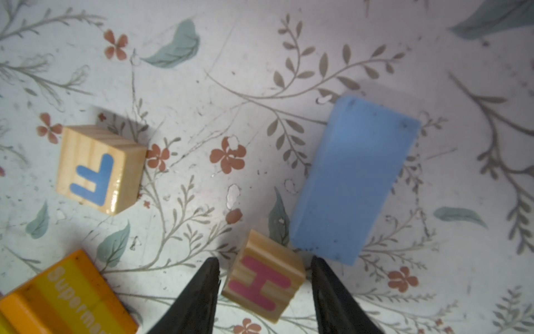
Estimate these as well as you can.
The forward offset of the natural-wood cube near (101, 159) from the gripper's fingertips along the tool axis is 1.2cm.
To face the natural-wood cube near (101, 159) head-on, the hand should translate 7.0cm to the left and 5.3cm up.
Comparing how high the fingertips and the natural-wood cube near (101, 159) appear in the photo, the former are lower.
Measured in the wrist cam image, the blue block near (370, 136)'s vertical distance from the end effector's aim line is 6.5cm up.
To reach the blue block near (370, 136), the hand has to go right.
